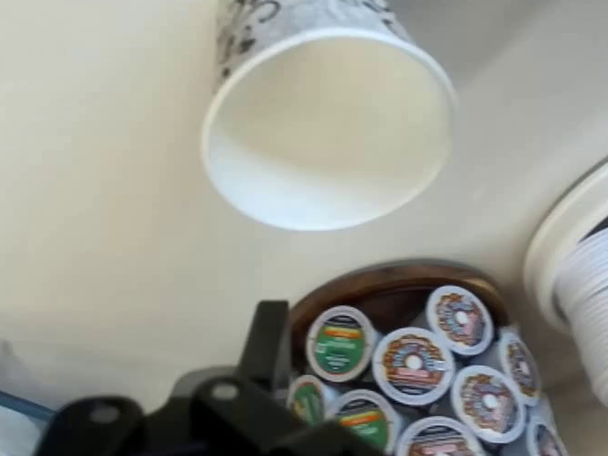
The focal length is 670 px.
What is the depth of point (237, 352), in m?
0.525
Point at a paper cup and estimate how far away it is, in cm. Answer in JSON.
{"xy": [326, 130], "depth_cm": 26.8}
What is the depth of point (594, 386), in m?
0.436
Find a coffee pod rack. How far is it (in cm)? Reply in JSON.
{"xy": [427, 373], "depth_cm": 41.4}
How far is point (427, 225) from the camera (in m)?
0.452
